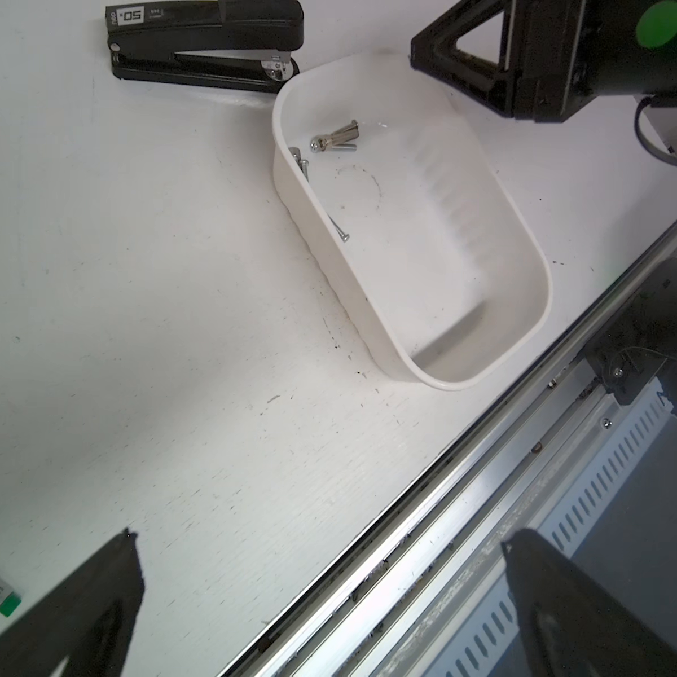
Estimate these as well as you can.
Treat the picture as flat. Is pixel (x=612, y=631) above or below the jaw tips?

below

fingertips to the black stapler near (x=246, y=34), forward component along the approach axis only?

roughly 30.0 cm

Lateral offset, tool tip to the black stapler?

left: 6.4 cm

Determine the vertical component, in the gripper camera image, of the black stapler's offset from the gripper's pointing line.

up: 15.0 cm

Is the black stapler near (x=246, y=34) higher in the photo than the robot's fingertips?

yes

